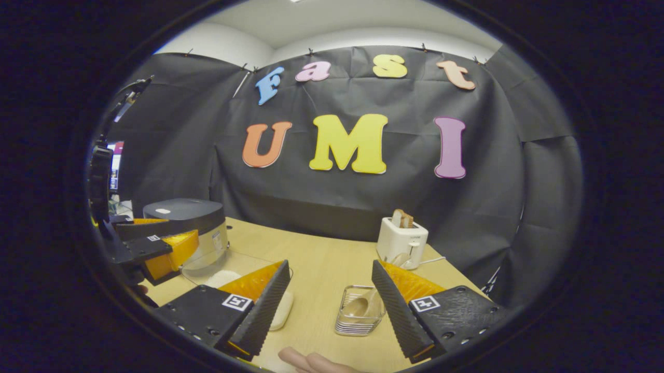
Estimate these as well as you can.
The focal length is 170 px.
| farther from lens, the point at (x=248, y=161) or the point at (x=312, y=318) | point at (x=248, y=161) |
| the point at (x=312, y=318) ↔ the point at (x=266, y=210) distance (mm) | 706 |
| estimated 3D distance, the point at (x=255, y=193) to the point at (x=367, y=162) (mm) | 597 |
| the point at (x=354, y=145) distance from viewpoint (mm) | 706 |
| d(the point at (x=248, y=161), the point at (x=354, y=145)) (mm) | 616 |
